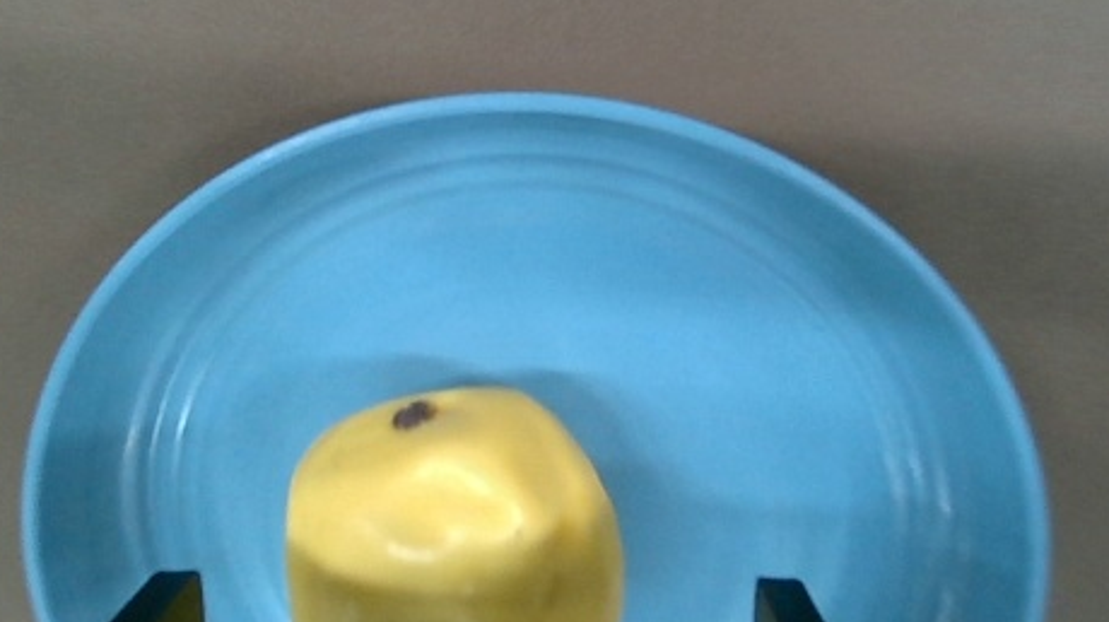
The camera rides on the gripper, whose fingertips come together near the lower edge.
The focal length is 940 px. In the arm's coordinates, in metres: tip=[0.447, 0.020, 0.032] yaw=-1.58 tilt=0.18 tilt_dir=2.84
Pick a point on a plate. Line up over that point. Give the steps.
Plate: pixel (791, 406)
Spot straight below the gripper: (487, 598)
Gap right in the picture: about 0.059 m
Gap up in the picture: about 0.022 m
Picture right, in the arm's axes = (cos(yaw), sin(yaw)) = (cos(-1.58), sin(-1.58)) = (-0.009, -1.000)
Picture up, in the arm's axes = (-sin(yaw), cos(yaw)) = (1.000, -0.009)
Move = gap right * picture right + gap up * picture up = 0.059 * (-0.009, -1.000) + 0.022 * (1.000, -0.009) = (0.021, -0.059) m
Goal = tip + move = (0.447, 0.020) + (0.021, -0.059) = (0.468, -0.039) m
Distance to move = sqrt(0.021^2 + (-0.059)^2) = 0.063 m
Lined up before the move (within 0.02 m)? 0.063 >= 0.02, so no
